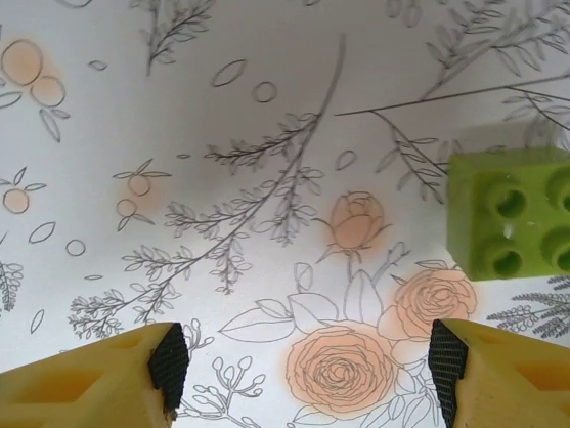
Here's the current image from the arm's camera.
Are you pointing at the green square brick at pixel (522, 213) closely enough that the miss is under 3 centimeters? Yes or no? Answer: No.
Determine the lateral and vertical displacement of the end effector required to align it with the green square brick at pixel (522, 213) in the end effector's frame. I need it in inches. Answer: The gripper should go 2.1 inches to the right and 0.9 inches up.
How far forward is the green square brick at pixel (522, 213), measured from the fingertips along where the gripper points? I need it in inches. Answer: Still 0.7 inches.
